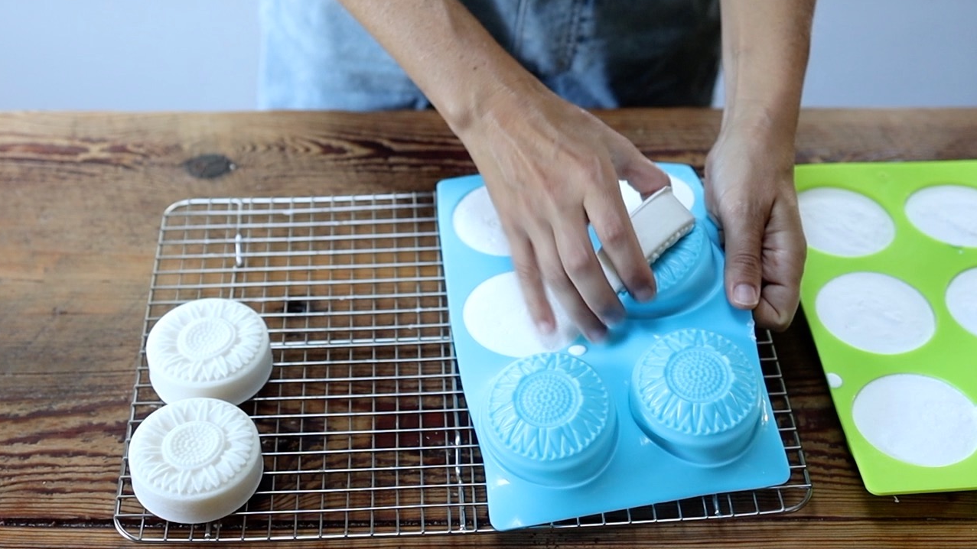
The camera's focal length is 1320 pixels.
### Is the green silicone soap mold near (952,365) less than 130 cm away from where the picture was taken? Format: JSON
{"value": true}

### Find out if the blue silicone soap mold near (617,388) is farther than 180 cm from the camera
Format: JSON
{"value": false}

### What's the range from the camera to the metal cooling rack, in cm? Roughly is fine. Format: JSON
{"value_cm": 79}

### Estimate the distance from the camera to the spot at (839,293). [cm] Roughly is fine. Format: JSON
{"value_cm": 83}

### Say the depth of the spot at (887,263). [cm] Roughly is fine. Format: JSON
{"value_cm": 85}

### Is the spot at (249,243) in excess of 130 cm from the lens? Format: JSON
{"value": false}

